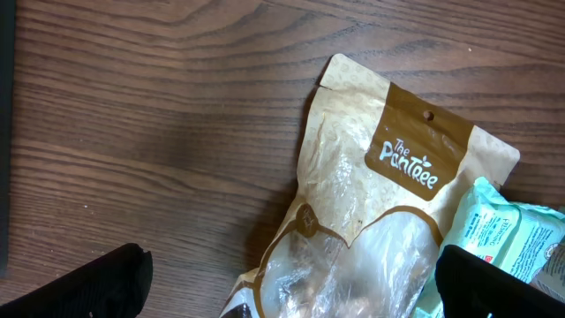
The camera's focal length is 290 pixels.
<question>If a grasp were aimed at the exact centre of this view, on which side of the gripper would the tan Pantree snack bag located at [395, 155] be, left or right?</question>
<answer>right</answer>
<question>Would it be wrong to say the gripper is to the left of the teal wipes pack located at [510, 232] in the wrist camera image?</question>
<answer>no</answer>
